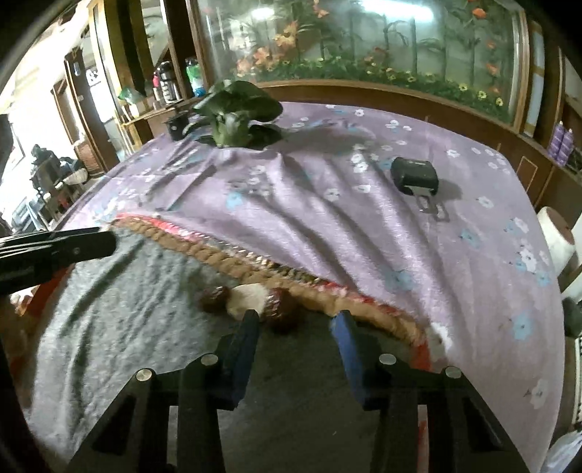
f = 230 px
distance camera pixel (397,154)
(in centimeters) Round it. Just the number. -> 28
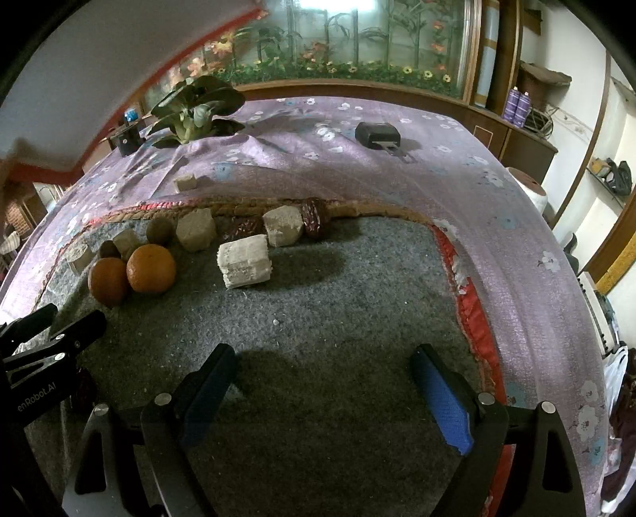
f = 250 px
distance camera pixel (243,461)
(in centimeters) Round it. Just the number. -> 8
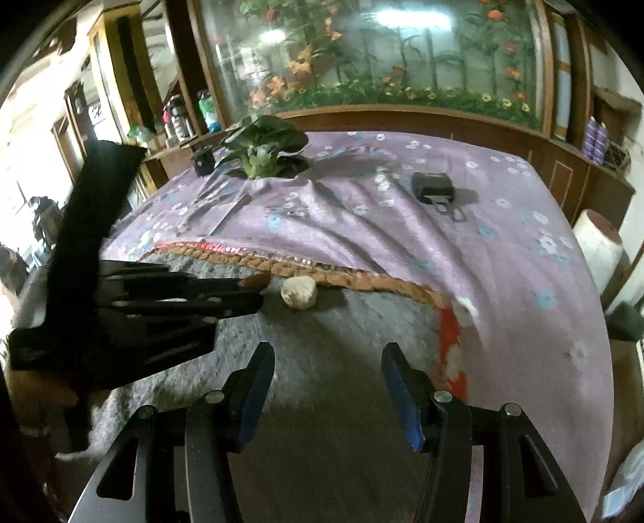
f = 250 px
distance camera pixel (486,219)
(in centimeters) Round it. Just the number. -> 23
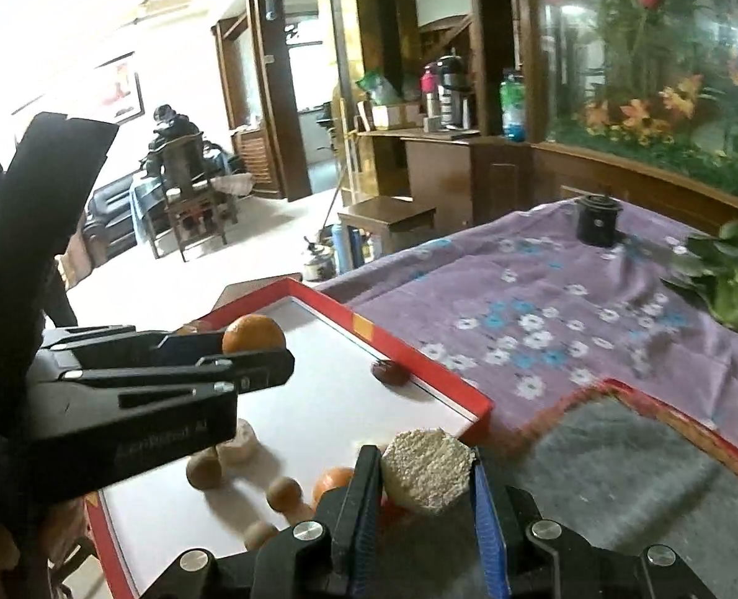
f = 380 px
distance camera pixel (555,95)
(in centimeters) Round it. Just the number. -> 118
